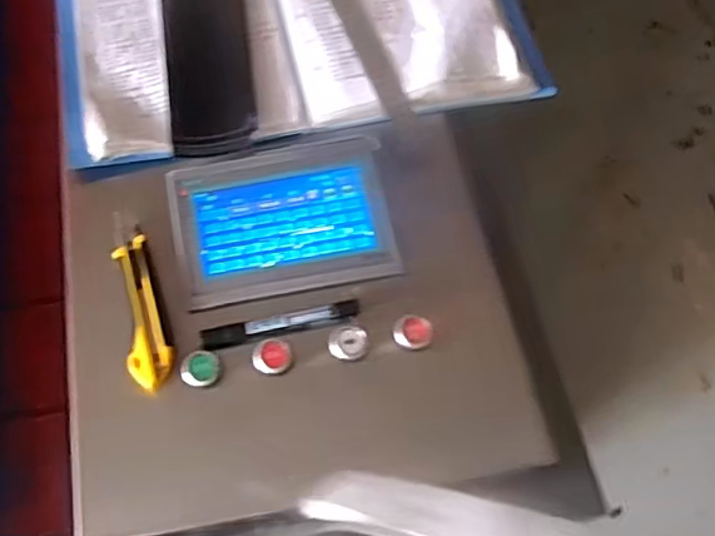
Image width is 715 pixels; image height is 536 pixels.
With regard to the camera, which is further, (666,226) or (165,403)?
(666,226)

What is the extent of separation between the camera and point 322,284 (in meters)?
0.636

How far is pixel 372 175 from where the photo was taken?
690mm

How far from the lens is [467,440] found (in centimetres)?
61.6

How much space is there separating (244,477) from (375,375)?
0.134 m

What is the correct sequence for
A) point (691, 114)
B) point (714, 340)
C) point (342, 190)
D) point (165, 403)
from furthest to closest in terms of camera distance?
point (691, 114) > point (714, 340) > point (342, 190) > point (165, 403)

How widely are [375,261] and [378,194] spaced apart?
0.069m

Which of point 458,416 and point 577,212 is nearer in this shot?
point 458,416

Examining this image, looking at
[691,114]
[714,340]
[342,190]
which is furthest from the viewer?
[691,114]

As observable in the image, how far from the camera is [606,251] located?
4.811 ft

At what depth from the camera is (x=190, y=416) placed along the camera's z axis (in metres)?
0.586

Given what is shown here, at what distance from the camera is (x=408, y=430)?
61.2cm

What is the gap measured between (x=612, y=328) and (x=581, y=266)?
0.417ft

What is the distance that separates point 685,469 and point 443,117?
37.81 inches

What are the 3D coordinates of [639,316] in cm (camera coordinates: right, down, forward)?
(51.4, 8.5, 142.4)

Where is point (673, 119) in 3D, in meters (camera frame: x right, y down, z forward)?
(0.646, -0.311, 1.576)

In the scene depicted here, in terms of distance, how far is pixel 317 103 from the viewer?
0.703 metres

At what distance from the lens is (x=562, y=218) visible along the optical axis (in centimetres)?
146.8

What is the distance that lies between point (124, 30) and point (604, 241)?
1049 millimetres

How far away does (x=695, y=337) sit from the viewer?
141.8 cm

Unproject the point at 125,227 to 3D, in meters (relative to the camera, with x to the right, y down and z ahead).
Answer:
(-0.210, -0.037, 0.640)

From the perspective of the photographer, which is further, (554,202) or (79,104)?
(554,202)

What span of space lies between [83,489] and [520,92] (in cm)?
52.8
